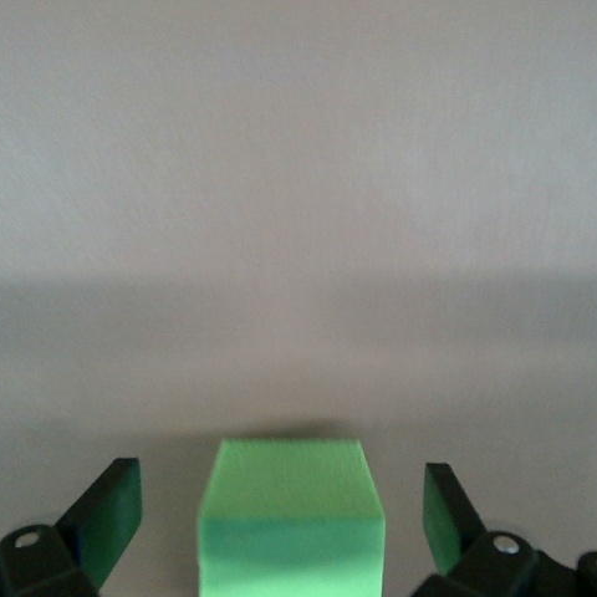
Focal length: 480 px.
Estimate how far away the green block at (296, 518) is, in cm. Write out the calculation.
Actual size ≈ 5.7 cm
Edges: (198, 518), (384, 518)
Apparent size = 384 − 198 = 186 px
Distance from the camera = focal length × actual size ÷ apparent size = 480 × 5.7 ÷ 186 = 14.7 cm
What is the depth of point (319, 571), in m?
0.147
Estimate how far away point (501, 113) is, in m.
0.196
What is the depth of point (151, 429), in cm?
20.6
